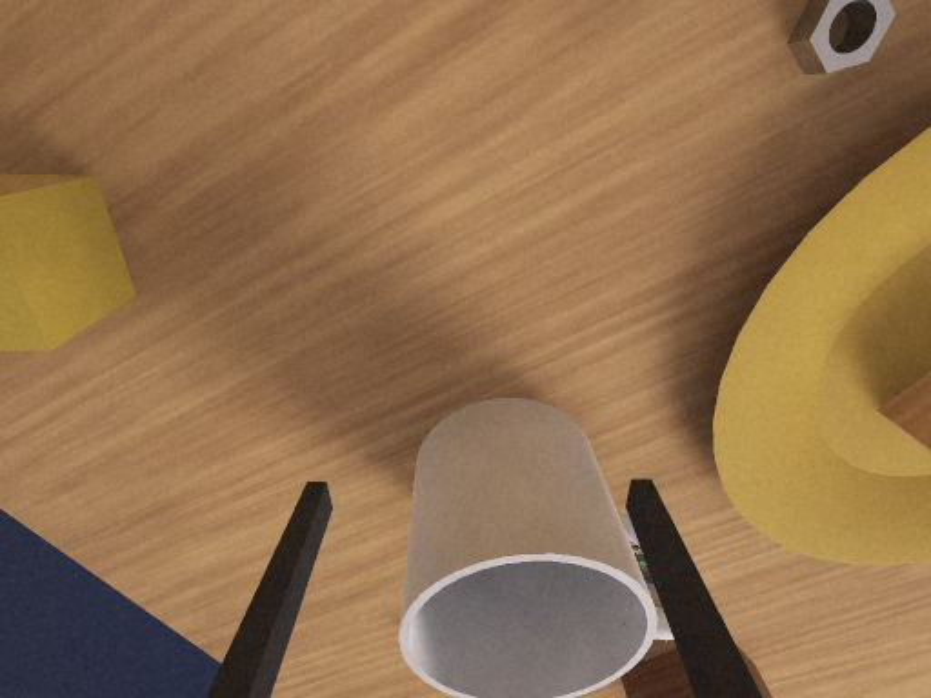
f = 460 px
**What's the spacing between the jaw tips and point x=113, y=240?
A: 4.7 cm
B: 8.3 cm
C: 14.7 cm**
C

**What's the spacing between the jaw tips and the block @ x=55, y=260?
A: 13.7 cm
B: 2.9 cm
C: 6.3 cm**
A

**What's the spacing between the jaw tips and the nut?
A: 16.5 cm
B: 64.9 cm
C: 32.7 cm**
A

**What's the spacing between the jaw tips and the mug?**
2.5 cm

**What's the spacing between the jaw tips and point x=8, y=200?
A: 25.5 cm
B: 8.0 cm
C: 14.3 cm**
C

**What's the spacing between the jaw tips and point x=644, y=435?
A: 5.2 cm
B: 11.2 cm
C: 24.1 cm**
B

